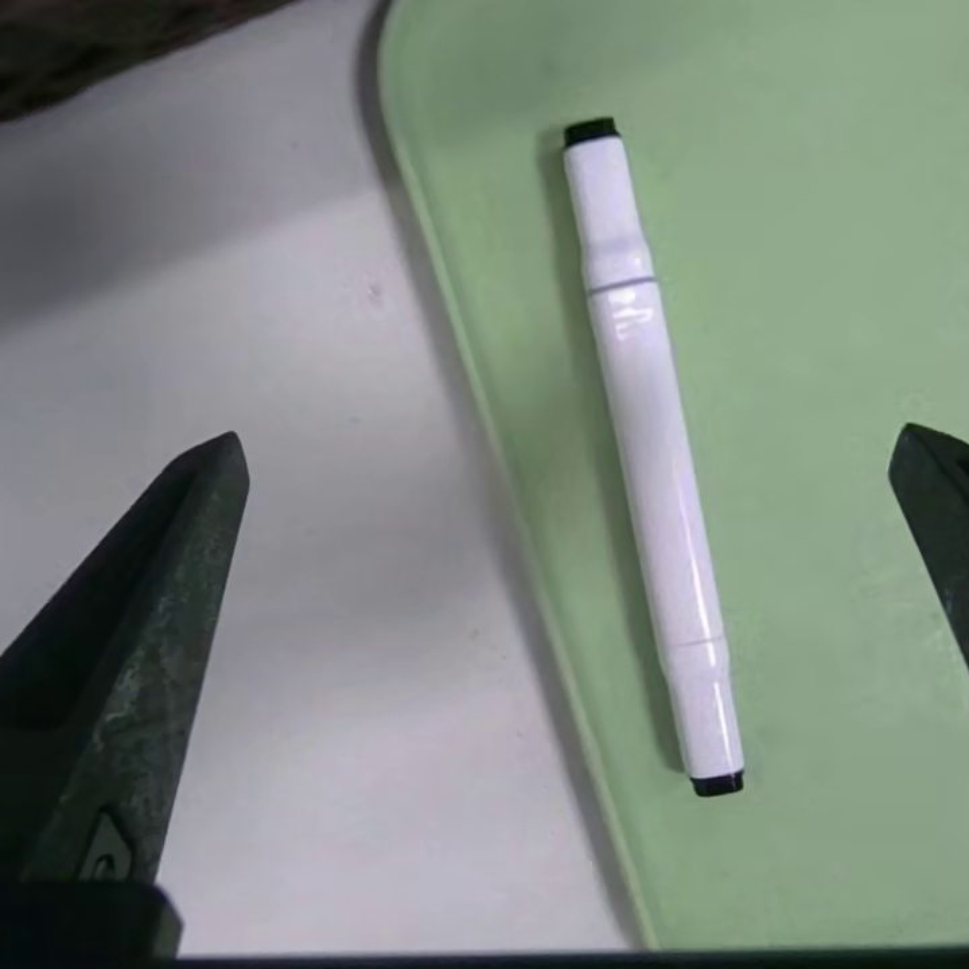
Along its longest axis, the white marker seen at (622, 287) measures 15.3 centimeters.
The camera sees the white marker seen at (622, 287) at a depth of 18.9 centimeters.
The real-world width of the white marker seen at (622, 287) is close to 1.5 centimeters.
